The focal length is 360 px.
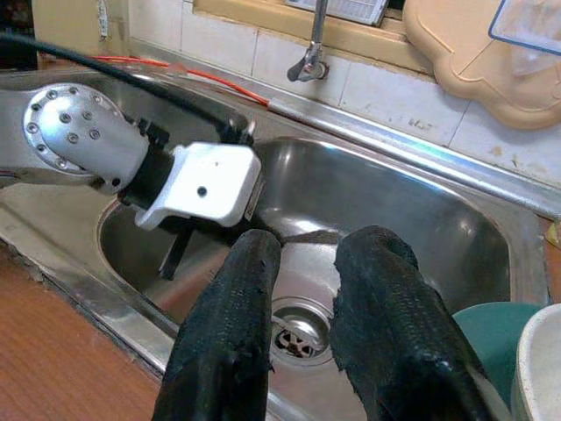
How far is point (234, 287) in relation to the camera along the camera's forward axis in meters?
0.071

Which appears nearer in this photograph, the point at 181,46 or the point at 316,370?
the point at 316,370

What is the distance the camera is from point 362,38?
0.546m

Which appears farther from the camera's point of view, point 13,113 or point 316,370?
point 316,370

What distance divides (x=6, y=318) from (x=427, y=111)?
0.534 meters

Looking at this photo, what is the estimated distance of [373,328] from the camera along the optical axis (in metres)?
0.071

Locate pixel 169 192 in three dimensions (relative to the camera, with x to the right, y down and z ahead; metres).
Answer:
(-0.069, -0.008, 0.220)

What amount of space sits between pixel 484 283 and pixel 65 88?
41.5 cm

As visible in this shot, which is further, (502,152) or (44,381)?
(502,152)

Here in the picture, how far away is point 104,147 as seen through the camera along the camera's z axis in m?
0.215

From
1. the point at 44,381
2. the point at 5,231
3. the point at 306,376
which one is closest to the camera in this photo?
the point at 44,381

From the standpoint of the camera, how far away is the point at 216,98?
24.74 inches

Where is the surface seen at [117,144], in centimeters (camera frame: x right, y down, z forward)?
(-10.2, -3.8, 22.0)

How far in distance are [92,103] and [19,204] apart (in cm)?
13.0

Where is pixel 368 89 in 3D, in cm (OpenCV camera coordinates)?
(13.9, -18.5, 55.9)

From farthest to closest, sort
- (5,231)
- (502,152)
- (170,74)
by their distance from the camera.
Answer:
(170,74), (502,152), (5,231)

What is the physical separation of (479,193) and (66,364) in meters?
0.476

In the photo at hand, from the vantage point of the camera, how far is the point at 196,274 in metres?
0.463

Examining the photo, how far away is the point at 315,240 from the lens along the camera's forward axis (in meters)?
0.556

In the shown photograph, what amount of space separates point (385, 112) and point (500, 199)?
209 millimetres

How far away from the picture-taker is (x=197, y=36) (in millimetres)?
710

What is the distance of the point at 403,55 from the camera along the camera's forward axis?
524mm

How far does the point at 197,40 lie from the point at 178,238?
1.909 ft
